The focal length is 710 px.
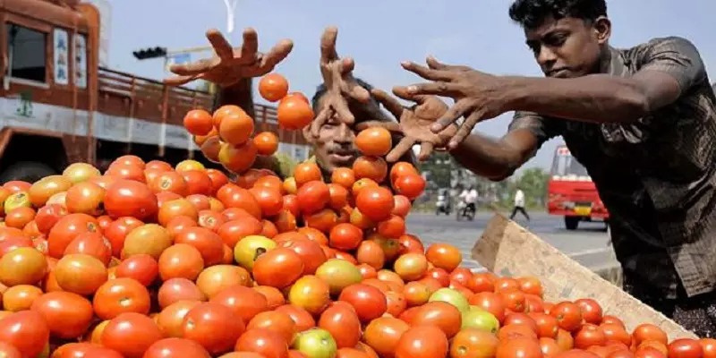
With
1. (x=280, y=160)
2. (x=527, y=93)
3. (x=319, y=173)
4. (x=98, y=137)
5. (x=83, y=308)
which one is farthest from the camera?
(x=98, y=137)

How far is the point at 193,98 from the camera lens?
13.8m

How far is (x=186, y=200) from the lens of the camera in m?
2.28

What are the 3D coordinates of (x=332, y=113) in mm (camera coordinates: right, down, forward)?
(-101, -259, 2781)

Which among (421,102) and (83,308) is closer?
(83,308)

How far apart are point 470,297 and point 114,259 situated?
1202 mm

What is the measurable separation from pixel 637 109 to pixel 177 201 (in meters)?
1.56

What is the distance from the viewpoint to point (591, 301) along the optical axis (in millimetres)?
2701

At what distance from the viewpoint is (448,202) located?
1400 inches

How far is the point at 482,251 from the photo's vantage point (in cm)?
329

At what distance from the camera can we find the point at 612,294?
2.86 meters

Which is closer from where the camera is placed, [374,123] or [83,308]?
[83,308]

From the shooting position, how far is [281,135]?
16.4 meters

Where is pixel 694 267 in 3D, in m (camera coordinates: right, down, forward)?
(1.42, 0.37, 2.97)

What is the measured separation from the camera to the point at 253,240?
7.02 feet

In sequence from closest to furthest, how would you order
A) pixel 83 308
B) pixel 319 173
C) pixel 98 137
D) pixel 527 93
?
pixel 83 308 → pixel 527 93 → pixel 319 173 → pixel 98 137

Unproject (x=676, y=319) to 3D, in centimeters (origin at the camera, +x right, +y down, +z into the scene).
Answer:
(143, 63, 317)

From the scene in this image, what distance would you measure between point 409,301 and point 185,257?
771 millimetres

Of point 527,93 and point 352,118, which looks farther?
point 352,118

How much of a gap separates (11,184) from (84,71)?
28.0 ft

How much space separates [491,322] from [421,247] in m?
0.62

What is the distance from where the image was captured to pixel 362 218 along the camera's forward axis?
8.50 ft

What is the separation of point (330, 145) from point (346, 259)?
0.60m
